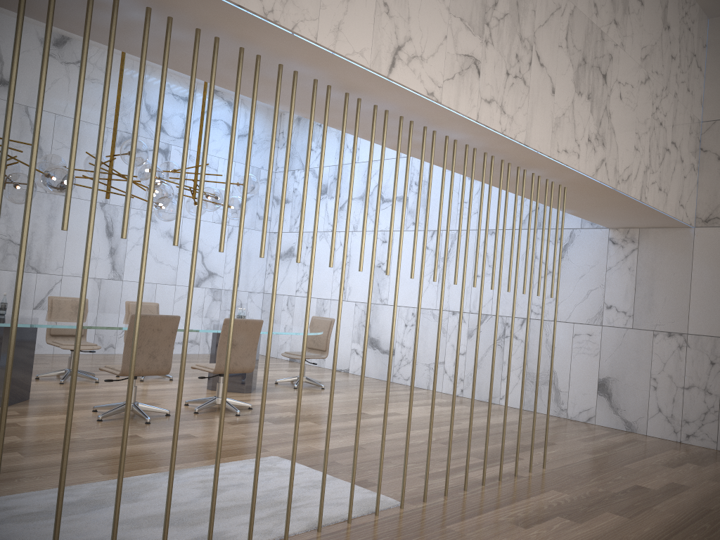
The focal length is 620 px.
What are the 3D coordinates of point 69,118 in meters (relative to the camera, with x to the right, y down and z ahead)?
(-4.60, -2.40, 9.89)

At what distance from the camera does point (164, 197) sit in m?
6.62

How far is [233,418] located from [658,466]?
4.11m

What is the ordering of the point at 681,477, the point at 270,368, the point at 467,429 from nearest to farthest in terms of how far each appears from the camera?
1. the point at 681,477
2. the point at 467,429
3. the point at 270,368

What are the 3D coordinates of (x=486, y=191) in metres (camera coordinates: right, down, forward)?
(1.88, -1.17, 9.31)

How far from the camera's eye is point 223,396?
117 inches

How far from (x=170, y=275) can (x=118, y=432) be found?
20.5 ft

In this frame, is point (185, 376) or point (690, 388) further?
point (185, 376)

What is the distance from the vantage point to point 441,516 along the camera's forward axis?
3.90m

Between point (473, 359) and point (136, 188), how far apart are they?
634 centimetres

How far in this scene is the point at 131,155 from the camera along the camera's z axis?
8.54 feet

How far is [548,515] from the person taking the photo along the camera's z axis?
4104 mm

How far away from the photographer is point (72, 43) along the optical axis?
32.4 feet

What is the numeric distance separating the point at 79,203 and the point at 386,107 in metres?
7.75

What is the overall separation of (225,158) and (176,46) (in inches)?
355

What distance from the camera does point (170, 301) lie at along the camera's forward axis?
443 inches

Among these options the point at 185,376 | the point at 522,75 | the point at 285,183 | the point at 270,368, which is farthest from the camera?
the point at 270,368

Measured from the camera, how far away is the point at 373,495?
164 inches

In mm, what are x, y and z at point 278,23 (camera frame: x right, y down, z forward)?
(-367, -1104, 2794)

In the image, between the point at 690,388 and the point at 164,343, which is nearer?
the point at 164,343

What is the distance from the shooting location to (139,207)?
1077 centimetres

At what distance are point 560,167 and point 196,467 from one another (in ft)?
11.8

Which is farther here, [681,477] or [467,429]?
[467,429]
